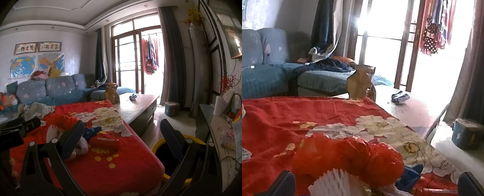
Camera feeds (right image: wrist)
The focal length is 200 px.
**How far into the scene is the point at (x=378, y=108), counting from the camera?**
72cm

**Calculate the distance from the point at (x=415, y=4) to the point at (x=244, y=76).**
224cm

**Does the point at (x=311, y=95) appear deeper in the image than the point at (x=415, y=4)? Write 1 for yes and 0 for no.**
0

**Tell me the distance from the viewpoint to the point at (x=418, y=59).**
261cm

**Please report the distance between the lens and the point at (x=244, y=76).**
175cm

